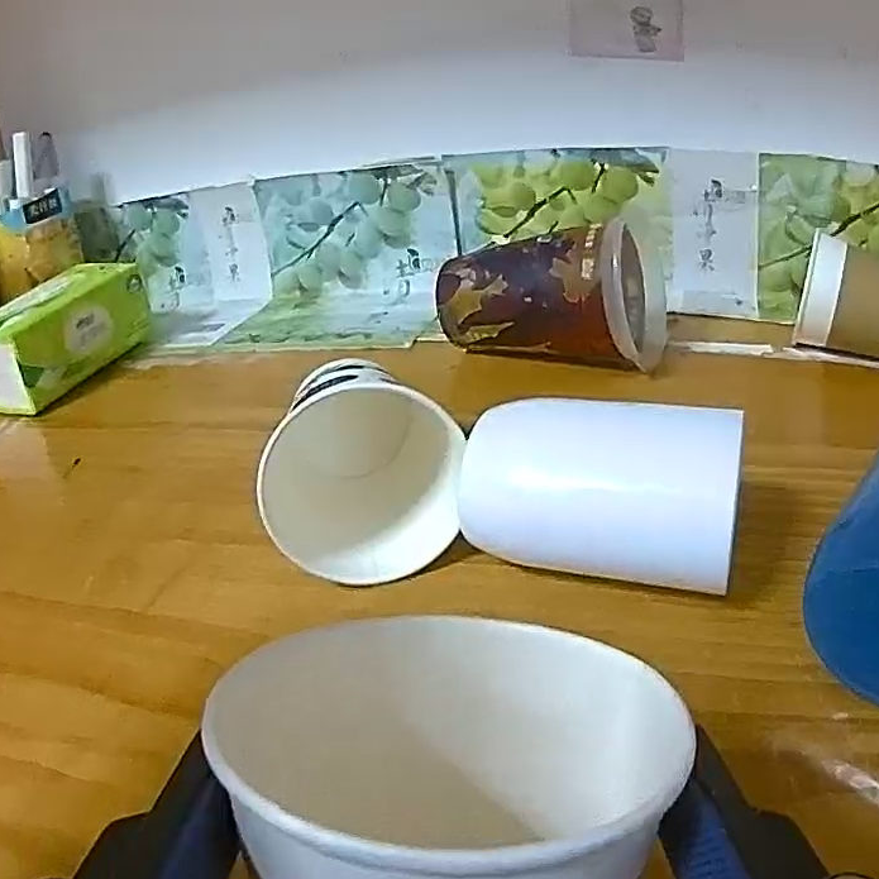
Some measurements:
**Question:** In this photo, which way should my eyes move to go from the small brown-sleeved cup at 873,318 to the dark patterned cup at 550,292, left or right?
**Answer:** left

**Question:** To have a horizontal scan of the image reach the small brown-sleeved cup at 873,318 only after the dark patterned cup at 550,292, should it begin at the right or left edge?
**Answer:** left

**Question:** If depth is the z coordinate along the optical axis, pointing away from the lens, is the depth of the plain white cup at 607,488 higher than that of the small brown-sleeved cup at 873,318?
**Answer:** no

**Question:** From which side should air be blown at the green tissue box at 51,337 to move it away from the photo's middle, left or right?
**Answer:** right

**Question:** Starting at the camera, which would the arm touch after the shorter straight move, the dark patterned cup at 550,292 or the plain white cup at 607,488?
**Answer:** the plain white cup

